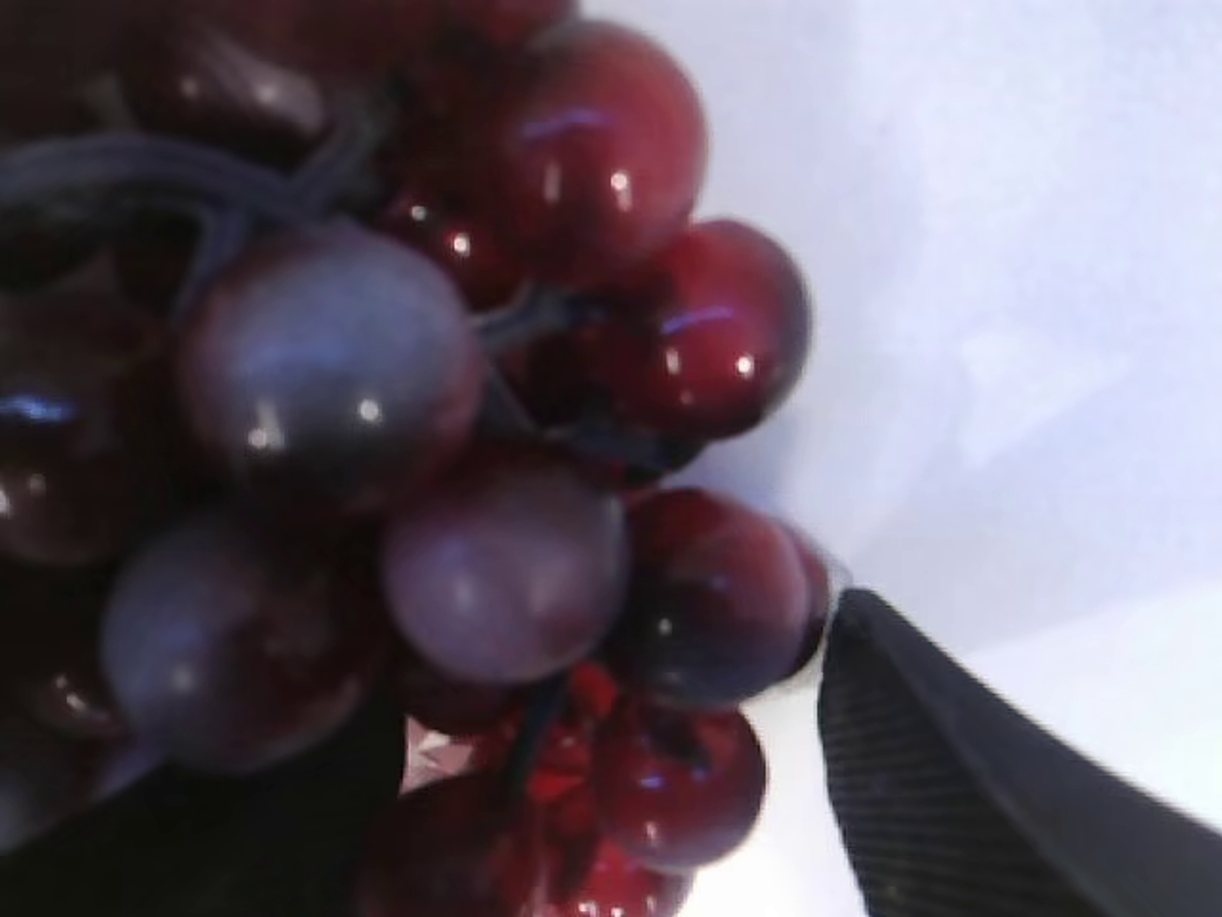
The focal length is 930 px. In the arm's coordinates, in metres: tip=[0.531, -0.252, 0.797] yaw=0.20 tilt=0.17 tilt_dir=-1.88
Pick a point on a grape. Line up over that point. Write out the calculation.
Grape: at (503, 564)
Going straight down, the gripper lands at: (605, 619)
Error right in the picture ~ -0.004 m
Error up in the picture ~ 0.047 m
Picture right, in the arm's axes = (cos(yaw), sin(yaw)) = (cos(0.20), sin(0.20)) = (0.980, 0.199)
Picture up, in the arm's axes = (-sin(yaw), cos(yaw)) = (-0.199, 0.980)
Move = error right * picture right + error up * picture up = -0.004 * (0.980, 0.199) + 0.047 * (-0.199, 0.980) = (-0.013, 0.045) m
Target = tip + move = (0.531, -0.252) + (-0.013, 0.045) = (0.518, -0.207) m
Length of the move = sqrt((-0.013)**2 + 0.045**2) = 0.047 m
Already lined up (within 0.02 m)? 0.047 >= 0.02, so no
